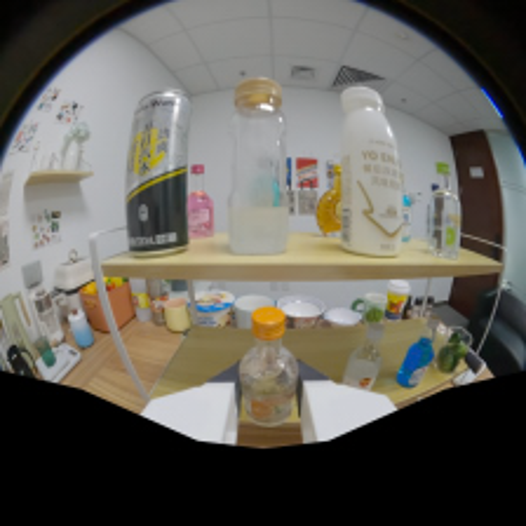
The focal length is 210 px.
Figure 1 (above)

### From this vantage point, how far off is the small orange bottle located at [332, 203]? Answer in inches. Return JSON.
{"estimate_in": 9.2}

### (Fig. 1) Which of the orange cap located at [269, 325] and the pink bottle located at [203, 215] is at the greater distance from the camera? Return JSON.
{"estimate": "pink bottle"}

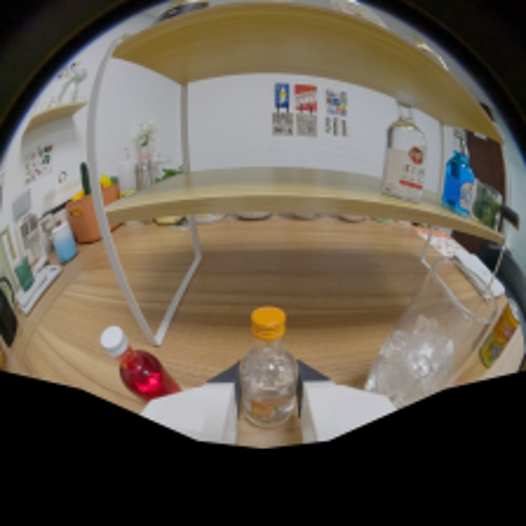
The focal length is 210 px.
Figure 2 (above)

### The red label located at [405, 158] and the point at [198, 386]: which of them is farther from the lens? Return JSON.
{"estimate": "point at [198, 386]"}

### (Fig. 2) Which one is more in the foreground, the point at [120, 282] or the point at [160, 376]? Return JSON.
{"estimate": "point at [160, 376]"}

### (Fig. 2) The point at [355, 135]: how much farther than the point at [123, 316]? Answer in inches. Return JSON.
{"estimate_in": 50.2}

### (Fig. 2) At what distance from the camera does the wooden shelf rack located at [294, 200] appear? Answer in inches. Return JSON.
{"estimate_in": 4.5}

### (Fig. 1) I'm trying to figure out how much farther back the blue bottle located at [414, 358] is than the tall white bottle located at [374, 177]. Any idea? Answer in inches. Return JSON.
{"estimate_in": 2.0}

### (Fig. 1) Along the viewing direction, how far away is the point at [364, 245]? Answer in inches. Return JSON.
{"estimate_in": 5.3}

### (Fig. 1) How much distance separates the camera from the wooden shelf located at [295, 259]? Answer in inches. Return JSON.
{"estimate_in": 5.1}

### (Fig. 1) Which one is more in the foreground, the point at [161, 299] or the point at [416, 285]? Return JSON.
{"estimate": "point at [161, 299]"}

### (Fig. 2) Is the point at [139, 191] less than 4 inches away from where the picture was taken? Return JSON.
{"estimate": false}

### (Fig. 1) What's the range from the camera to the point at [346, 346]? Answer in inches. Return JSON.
{"estimate_in": 11.4}

